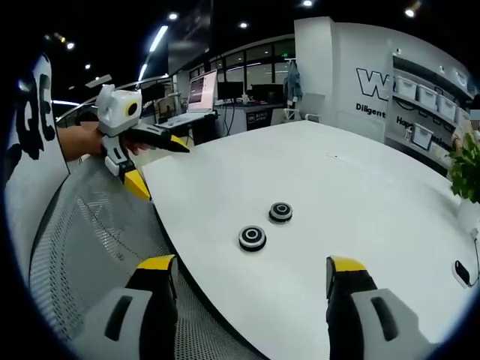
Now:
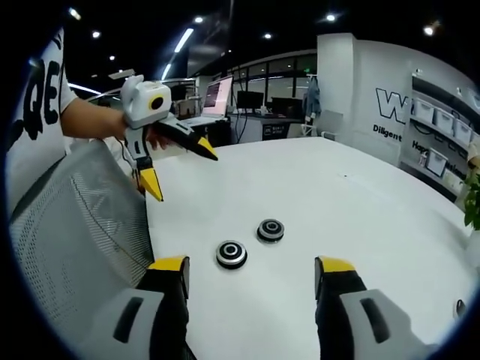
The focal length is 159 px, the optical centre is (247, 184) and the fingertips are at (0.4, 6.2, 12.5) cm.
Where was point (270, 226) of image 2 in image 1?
[280, 209]
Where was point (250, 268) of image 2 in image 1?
[270, 248]
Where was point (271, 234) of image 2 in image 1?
[282, 215]
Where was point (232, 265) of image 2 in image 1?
[254, 247]
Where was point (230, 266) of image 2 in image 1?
[253, 248]
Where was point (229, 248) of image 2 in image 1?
[251, 233]
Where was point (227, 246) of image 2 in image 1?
[248, 231]
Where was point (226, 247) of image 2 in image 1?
[247, 232]
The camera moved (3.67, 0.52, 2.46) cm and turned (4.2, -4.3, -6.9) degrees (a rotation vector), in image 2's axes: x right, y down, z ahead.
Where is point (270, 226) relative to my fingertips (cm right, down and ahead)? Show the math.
Match in image 1: (280, 209)
Lens distortion: small
Without the rotation = (280, 209) rotated by (-4.2, 4.3, 6.9) degrees = (289, 226)
Parallax in x = 289 − 270 = 19 px
Pixels from centre = 289 − 247 = 42 px
Depth = (focal length × move right − pixels from centre × move ahead) / parallax = (159 × 3.67 − 42 × 2.46) / 19 = (583.53 − 103.32) / 19 = 480.21 / 19 = 25.3 cm
Right of the camera ≈ 3.8 cm
Down from the camera ≈ 6.9 cm
Offset = (right, down, depth) − fingertips = (3.8, 6.9, 25.3) − (0.4, 6.2, 12.5) = (3.4, 0.7, 12.8) cm
Between the fingers? no
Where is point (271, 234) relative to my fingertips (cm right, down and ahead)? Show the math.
Match in image 1: (282, 215)
Lens distortion: small
Without the rotation = (282, 215) rotated by (-4.2, 4.3, 6.9) degrees = (291, 233)
Parallax in x = 291 − 271 = 20 px
Pixels from centre = 291 − 247 = 44 px
Depth = (focal length × move right − pixels from centre × move ahead) / parallax = (159 × 3.67 − 44 × 2.46) / 20 = (583.53 − 108.24) / 20 = 475.29 / 20 = 23.8 cm
Right of the camera ≈ 3.9 cm
Down from the camera ≈ 7.8 cm
Offset = (right, down, depth) − fingertips = (3.9, 7.8, 23.8) − (0.4, 6.2, 12.5) = (3.5, 1.6, 11.3) cm
Between the fingers? no
